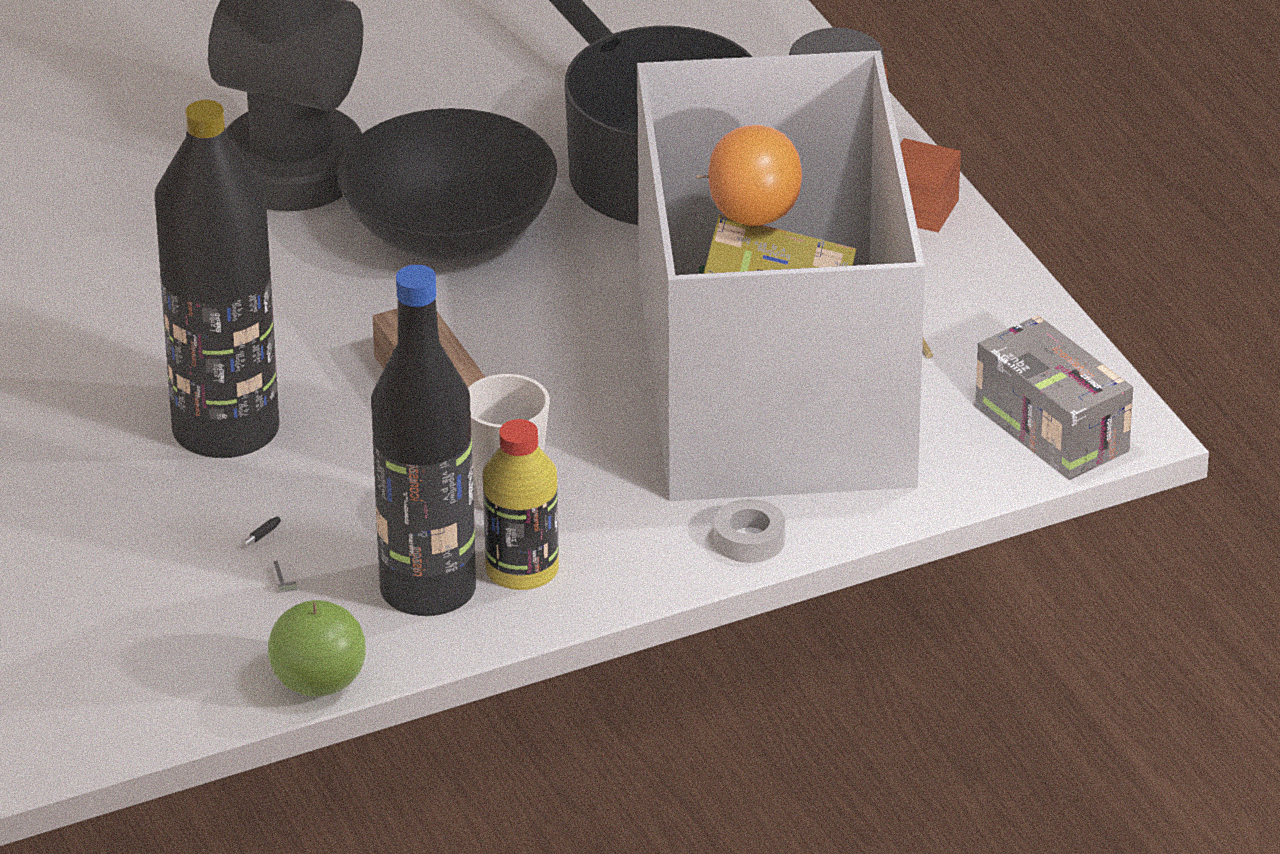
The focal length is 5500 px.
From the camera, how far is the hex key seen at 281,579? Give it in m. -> 4.32 meters.
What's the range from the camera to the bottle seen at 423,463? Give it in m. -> 4.19 meters.
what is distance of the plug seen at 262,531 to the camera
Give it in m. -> 4.36 meters.
